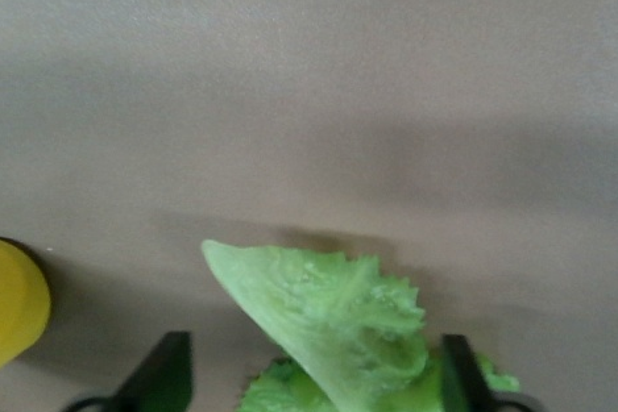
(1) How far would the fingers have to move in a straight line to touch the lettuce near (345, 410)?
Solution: 0.7 in.
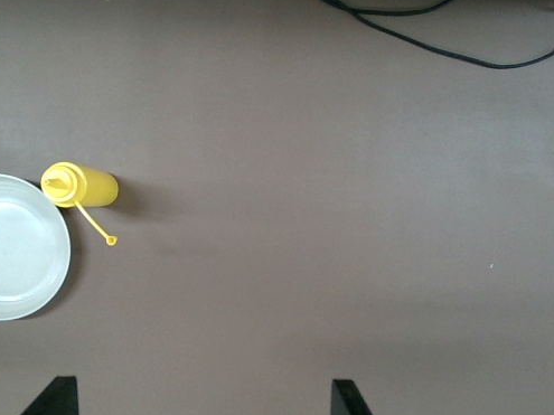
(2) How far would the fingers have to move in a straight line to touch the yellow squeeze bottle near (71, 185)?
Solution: 13.4 in.
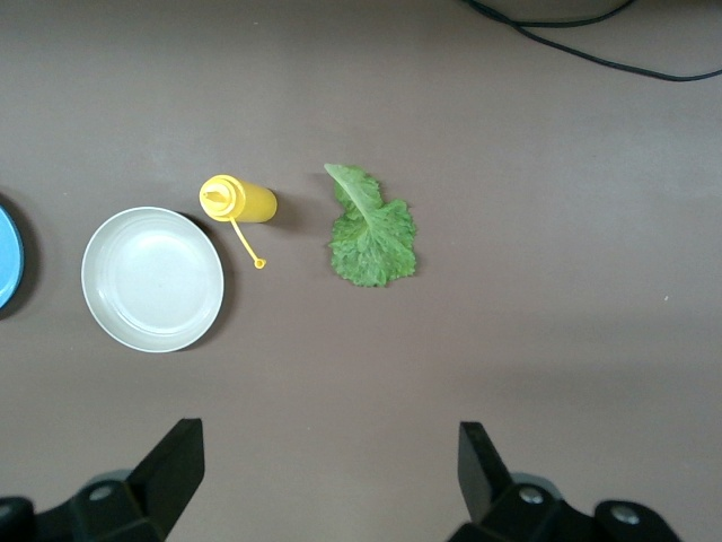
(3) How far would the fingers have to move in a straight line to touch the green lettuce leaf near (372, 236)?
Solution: 16.1 in.
